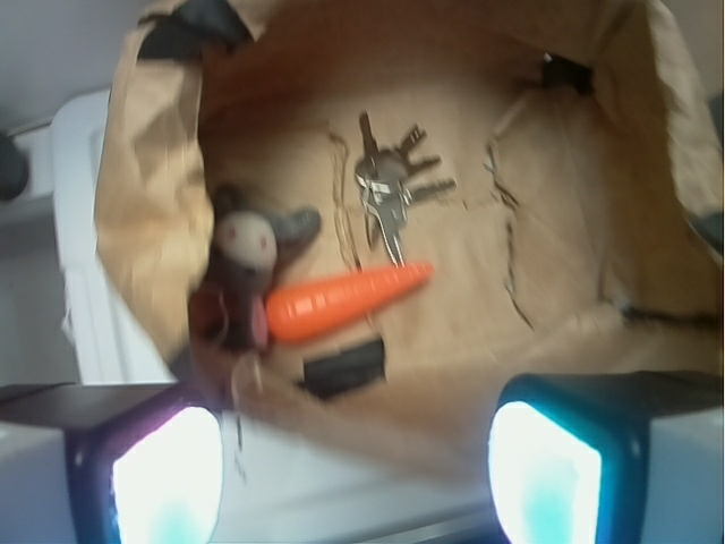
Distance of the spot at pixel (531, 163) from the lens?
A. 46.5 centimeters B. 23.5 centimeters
B
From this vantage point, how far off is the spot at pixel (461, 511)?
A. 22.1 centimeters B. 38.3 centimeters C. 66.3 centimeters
A
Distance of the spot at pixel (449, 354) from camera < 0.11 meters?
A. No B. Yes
A
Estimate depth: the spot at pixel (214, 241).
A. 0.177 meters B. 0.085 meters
A
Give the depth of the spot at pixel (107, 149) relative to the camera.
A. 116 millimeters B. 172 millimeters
A
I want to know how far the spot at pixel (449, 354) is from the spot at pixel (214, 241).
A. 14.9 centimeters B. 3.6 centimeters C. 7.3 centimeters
A
